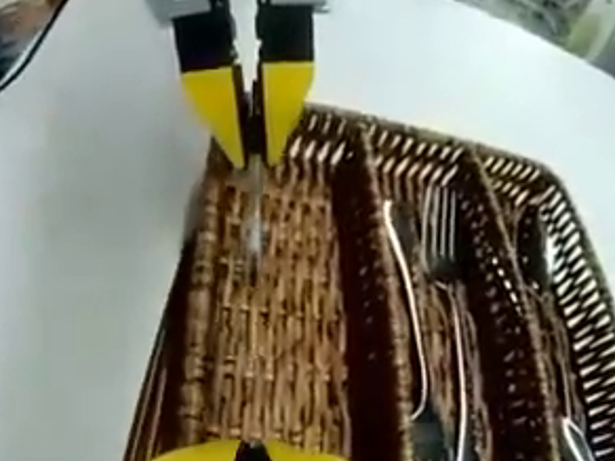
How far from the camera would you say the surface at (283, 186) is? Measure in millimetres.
280 millimetres

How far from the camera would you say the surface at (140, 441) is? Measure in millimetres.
177 millimetres

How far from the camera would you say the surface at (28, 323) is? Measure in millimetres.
192 millimetres

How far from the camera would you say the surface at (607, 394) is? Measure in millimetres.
231 millimetres

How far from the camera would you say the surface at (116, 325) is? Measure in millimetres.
209 millimetres

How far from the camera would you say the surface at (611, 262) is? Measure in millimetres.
347 millimetres

